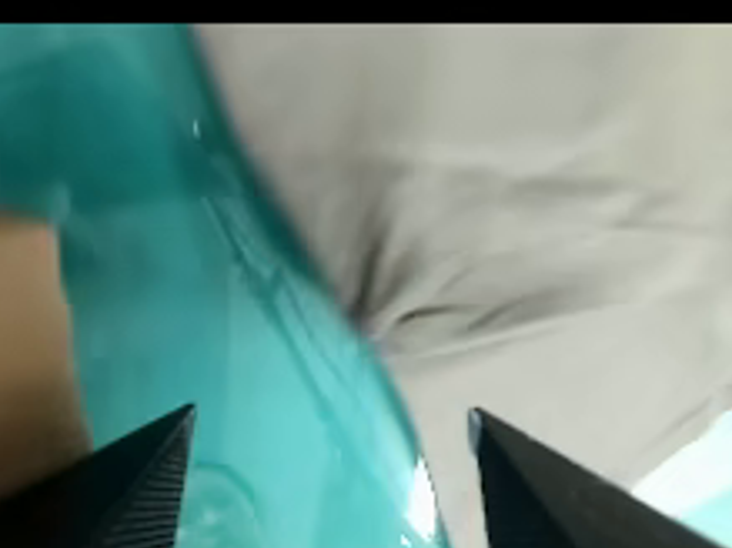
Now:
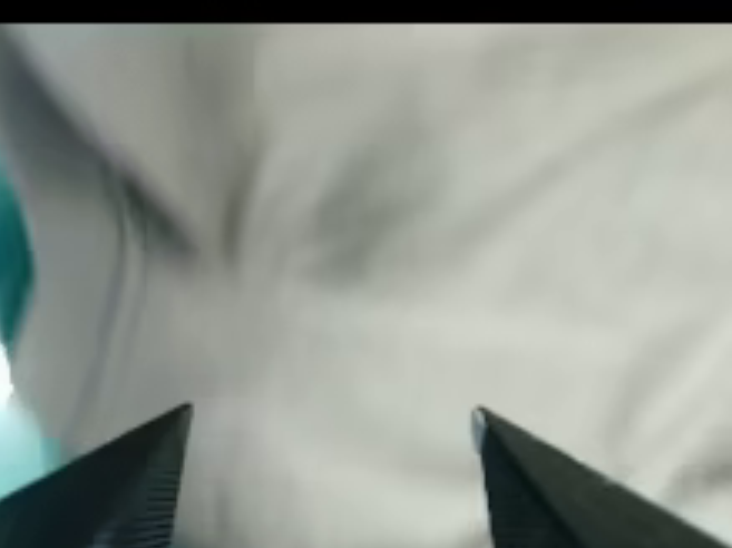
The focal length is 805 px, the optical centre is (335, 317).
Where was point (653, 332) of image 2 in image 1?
[676, 72]
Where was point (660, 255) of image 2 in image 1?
out of view
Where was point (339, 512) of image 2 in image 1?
[287, 174]
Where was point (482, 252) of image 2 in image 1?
out of view
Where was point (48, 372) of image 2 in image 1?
out of view
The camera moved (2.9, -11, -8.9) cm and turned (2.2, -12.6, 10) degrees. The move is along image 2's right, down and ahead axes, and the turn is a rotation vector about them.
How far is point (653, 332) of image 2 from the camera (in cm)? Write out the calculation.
Same point in image 1: (676, 72)
Lens distortion: small
With the camera's turn undone = (676, 72) rotated by (-2.2, 12.6, -10) degrees = (849, 0)
Parallax in y = 0 - 332 = -332 px
Pixels from centre = 0 - 317 = -317 px
Depth = (focal length × move down - pixels from centre × move ahead) / parallax = (805 × (-11) - (-317) × (-8.9)) / (-332) = (-8855 - 2821.3) / (-332) = -11676.3 / (-332) = 35.2 cm
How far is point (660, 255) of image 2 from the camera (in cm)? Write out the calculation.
Same point in image 1: out of view, so can't triangulate
Depth ≈ 33.8 cm
